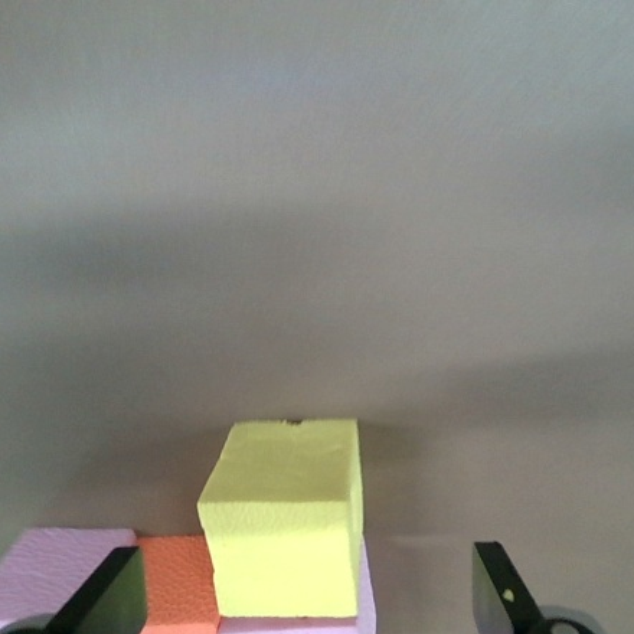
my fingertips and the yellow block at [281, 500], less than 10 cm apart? yes
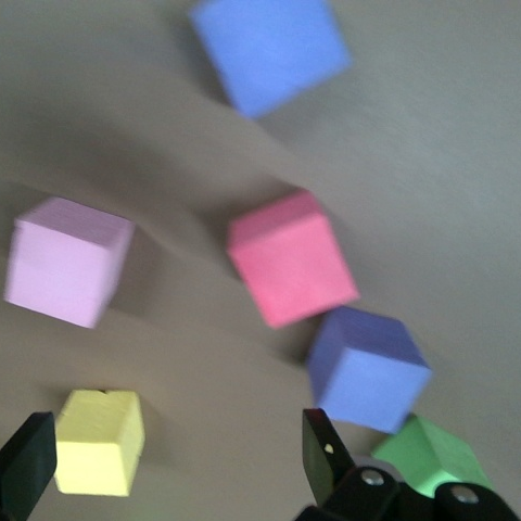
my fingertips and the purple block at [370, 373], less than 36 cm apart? yes
